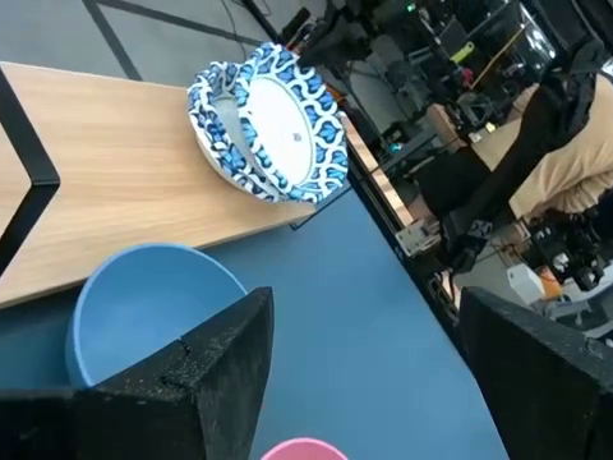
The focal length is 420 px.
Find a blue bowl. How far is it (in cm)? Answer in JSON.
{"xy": [161, 286], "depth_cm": 34.6}
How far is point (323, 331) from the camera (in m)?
0.53
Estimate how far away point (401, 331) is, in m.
0.67
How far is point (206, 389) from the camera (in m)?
0.06
